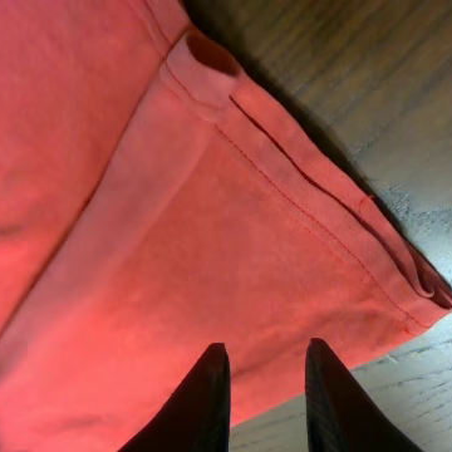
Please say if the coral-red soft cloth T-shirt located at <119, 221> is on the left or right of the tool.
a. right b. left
b
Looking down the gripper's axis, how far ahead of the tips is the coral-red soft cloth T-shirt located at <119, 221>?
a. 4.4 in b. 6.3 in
a
